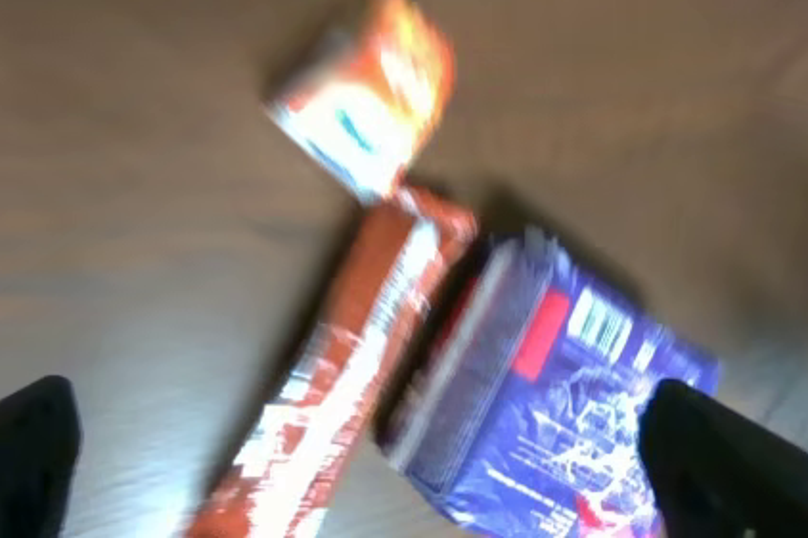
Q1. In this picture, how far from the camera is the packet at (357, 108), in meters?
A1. About 0.24 m from the camera.

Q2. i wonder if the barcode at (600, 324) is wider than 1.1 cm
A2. Yes.

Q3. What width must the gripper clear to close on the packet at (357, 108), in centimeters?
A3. It's about 7 cm across.

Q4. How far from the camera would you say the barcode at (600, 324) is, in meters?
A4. Its depth is about 0.27 m.

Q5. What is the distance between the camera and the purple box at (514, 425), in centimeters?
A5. About 25 cm.

